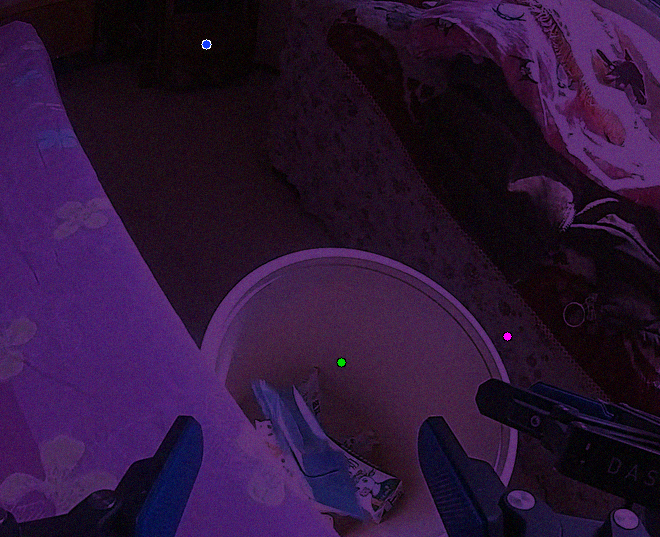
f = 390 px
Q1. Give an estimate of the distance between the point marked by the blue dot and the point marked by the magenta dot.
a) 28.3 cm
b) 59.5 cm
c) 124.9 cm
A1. c

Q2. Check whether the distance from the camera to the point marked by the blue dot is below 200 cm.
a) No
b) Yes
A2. b

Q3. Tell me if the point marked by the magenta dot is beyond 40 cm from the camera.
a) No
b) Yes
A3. b

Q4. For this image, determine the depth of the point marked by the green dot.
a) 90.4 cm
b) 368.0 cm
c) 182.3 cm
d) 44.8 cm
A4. d

